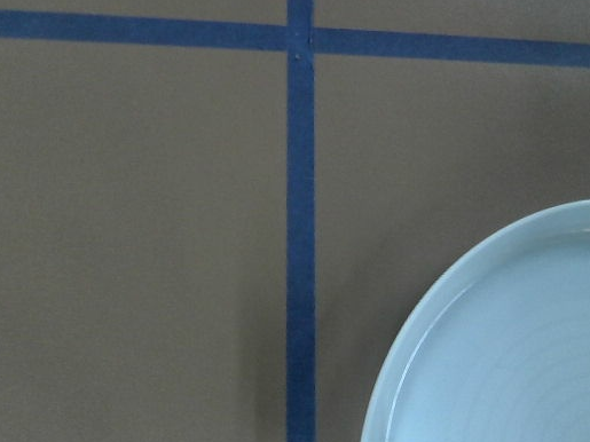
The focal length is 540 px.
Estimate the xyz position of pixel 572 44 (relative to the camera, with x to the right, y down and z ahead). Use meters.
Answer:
(0.113, -0.072, 0.217)

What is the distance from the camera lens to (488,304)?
0.643 ft

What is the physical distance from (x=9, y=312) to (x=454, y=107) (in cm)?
17.6

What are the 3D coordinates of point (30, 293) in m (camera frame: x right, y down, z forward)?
(-0.089, 0.025, 0.186)

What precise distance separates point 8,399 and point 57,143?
0.287 feet

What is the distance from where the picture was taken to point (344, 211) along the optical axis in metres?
0.20

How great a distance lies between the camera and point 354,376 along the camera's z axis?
193 mm

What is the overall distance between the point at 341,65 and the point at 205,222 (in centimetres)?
7.9

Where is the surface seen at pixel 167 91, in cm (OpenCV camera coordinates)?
(-4.6, -4.7, 19.9)

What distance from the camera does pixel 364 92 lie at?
0.21 metres

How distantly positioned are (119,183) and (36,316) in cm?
5.3

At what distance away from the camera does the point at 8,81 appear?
0.637ft

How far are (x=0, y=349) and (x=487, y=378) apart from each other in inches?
6.67

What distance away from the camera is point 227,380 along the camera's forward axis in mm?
188

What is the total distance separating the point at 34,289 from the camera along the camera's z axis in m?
0.19

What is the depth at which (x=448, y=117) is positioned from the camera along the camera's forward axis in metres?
0.21

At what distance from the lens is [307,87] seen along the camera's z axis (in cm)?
20.4

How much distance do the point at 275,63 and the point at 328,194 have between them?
0.05 metres
